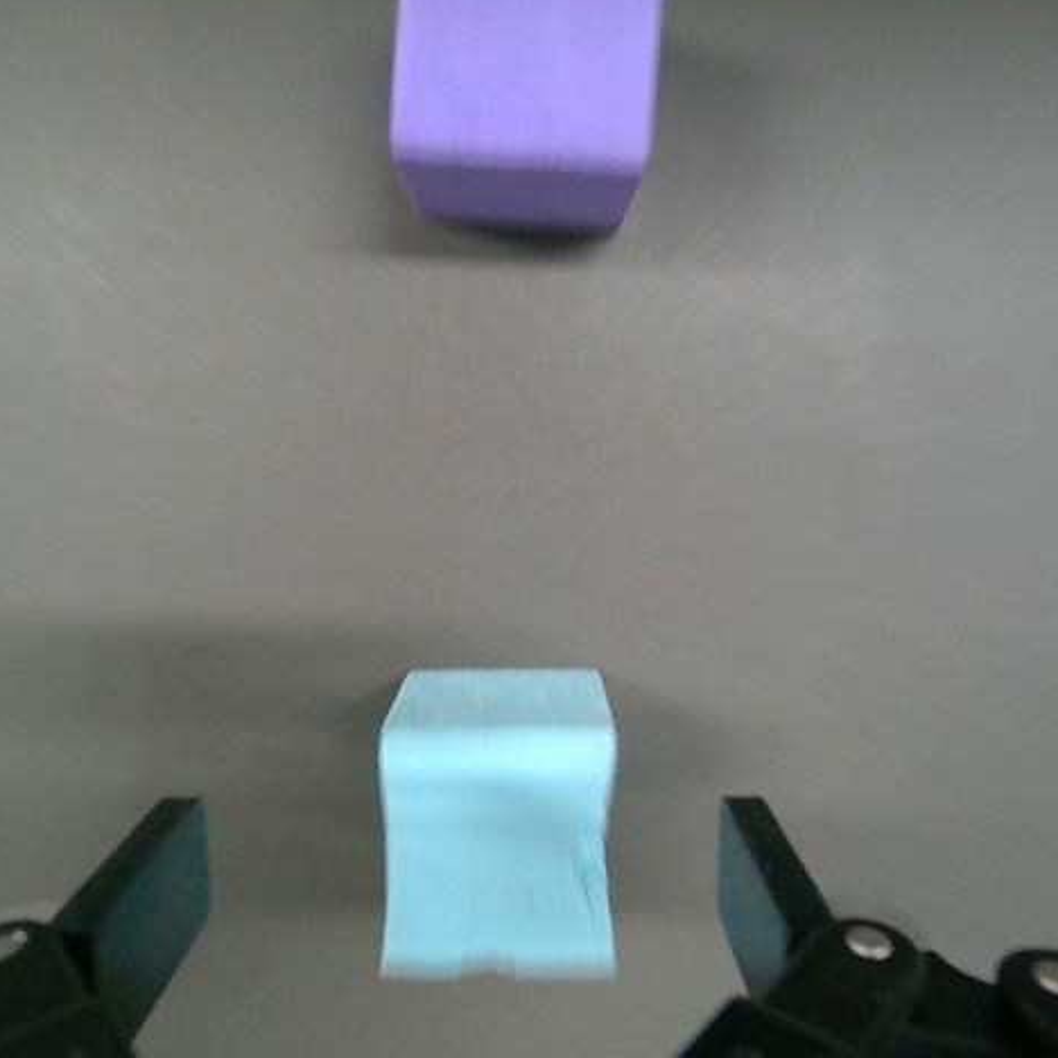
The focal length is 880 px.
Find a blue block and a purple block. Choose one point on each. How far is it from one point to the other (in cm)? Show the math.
Blue block: pixel (498, 844), depth ~ 19.2 cm
Purple block: pixel (525, 91), depth ~ 21.0 cm
Gap across the image ~ 17.5 cm
Depth gap = 21.0 - 19.2 = 1.8 cm
Straight-line distance = sqrt(gap across the image**2 + depth gap**2) = sqrt(17.5**2 + 1.8**2) = 17.6 cm
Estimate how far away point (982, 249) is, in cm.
26.7
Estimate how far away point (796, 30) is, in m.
0.263
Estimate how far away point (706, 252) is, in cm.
26.7
